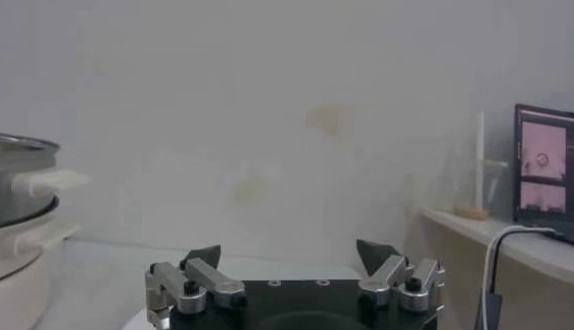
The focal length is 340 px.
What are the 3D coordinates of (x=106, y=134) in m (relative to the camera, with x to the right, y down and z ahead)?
(-0.369, -0.063, 0.674)

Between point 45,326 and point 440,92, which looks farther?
point 440,92

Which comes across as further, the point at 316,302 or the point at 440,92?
the point at 440,92

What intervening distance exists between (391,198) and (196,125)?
0.451 metres

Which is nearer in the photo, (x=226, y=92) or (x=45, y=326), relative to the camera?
(x=45, y=326)

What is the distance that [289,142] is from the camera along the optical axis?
2.321 feet

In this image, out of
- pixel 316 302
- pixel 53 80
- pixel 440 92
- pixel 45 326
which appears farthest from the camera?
pixel 440 92

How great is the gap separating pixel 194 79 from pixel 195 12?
0.129 meters

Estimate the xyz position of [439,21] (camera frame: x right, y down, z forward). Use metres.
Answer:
(0.322, -0.301, 0.723)

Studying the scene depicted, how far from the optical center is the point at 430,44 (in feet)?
2.379

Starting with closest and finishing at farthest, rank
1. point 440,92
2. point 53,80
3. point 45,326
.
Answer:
point 45,326 → point 53,80 → point 440,92

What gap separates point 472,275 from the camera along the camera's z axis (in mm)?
798

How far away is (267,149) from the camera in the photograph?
70.3 cm

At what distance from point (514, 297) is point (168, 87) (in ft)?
2.866

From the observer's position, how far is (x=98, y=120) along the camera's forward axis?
2.194 ft

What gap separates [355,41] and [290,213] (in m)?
0.383

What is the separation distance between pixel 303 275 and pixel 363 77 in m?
0.427

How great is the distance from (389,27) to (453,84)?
189 mm

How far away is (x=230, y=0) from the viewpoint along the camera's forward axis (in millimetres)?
664

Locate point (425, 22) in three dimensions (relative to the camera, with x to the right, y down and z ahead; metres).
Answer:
(0.290, -0.298, 0.719)

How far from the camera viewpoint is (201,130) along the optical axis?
0.682m

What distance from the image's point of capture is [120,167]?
670 mm

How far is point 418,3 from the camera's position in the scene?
0.713 m
